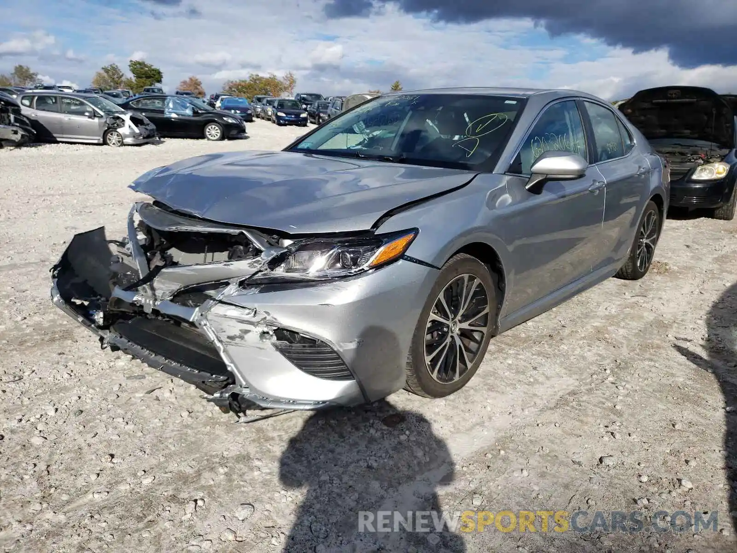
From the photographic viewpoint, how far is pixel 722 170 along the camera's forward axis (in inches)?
323

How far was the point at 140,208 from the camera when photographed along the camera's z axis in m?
3.15

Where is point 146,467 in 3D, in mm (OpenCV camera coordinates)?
(-986, 849, 2547)

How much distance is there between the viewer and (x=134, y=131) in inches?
661

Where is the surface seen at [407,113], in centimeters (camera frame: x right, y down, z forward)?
(27, -114, 399)

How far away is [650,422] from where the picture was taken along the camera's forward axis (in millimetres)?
3098

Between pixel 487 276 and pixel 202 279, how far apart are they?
1506mm

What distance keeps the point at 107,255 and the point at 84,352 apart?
61 cm

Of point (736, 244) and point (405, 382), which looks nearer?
point (405, 382)

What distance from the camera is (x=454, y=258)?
2871mm

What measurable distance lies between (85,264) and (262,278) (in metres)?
1.60

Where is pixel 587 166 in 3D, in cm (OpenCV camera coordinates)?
(126, -63, 329)

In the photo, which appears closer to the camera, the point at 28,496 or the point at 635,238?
the point at 28,496

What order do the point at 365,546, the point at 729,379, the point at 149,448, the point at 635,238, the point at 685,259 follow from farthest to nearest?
the point at 685,259 > the point at 635,238 > the point at 729,379 > the point at 149,448 > the point at 365,546

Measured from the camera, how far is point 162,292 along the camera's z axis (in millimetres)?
2717

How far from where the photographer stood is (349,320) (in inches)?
95.3

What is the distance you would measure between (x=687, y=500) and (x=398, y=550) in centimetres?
131

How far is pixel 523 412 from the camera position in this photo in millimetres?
3139

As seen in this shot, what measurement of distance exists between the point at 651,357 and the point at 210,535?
308cm

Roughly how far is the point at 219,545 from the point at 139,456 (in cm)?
71

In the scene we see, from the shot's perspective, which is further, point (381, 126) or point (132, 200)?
point (132, 200)

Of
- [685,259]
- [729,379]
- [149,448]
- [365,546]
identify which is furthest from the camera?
[685,259]

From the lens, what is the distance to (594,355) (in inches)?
153
